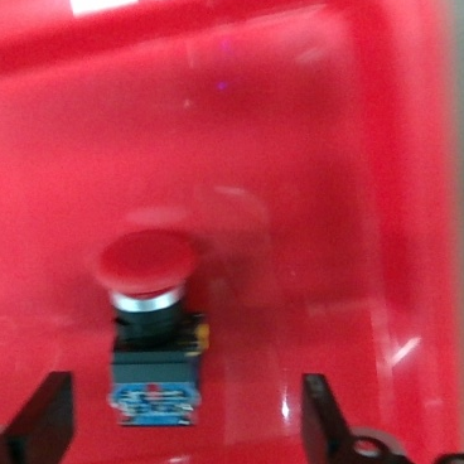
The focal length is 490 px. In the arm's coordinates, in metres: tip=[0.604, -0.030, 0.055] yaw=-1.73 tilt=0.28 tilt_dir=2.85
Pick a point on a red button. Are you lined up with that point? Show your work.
Red button: pixel (151, 261)
Where the gripper would land: (200, 294)
Offset right in the image ~ -0.019 m
Offset up in the image ~ 0.023 m
Image right, in the arm's axes = (cos(yaw), sin(yaw)) = (cos(-1.73), sin(-1.73)) = (-0.159, -0.987)
Image up, in the arm's axes = (-sin(yaw), cos(yaw)) = (0.987, -0.159)
Move = offset right * image right + offset up * image up = -0.019 * (-0.159, -0.987) + 0.023 * (0.987, -0.159) = (0.026, 0.015) m
Goal = tip + move = (0.604, -0.030) + (0.026, 0.015) = (0.630, -0.015) m
Distance to move = sqrt(0.026**2 + 0.015**2) = 0.030 m
Lined up (within 0.02 m)? 0.030 >= 0.02, so no
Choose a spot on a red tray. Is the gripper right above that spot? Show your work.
Red tray: pixel (241, 91)
Where the gripper would land: (200, 294)
Offset right in the image ~ 0.018 m
Offset up in the image ~ 0.090 m
Image right, in the arm's axes = (cos(yaw), sin(yaw)) = (cos(-1.73), sin(-1.73)) = (-0.159, -0.987)
Image up, in the arm's axes = (-sin(yaw), cos(yaw)) = (0.987, -0.159)
Move = offset right * image right + offset up * image up = 0.018 * (-0.159, -0.987) + 0.090 * (0.987, -0.159) = (0.086, -0.032) m
Goal = tip + move = (0.604, -0.030) + (0.086, -0.032) = (0.690, -0.062) m
Distance to move = sqrt(0.086**2 + (-0.032)**2) = 0.092 m
Lined up (within 0.02 m)? 0.092 >= 0.02, so no
